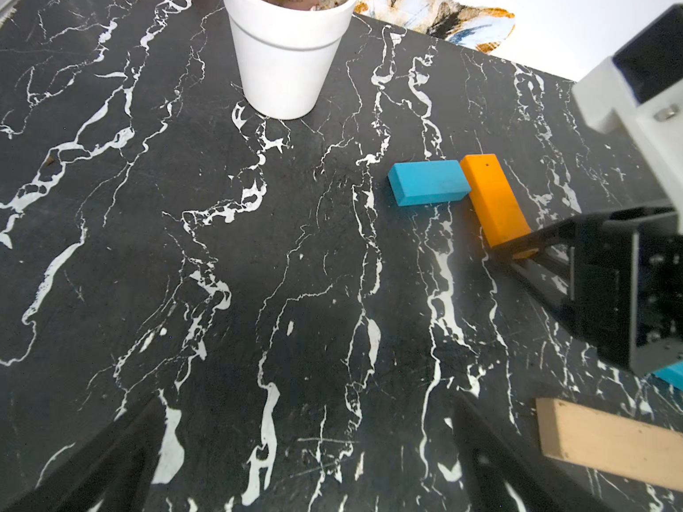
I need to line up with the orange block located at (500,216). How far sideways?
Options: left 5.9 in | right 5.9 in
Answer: right 5.9 in
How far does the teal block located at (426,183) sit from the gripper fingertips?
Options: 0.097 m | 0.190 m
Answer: 0.190 m
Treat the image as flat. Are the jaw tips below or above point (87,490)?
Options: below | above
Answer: above
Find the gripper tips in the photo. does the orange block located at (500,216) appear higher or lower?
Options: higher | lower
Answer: higher
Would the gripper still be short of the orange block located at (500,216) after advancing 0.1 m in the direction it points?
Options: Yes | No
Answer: Yes
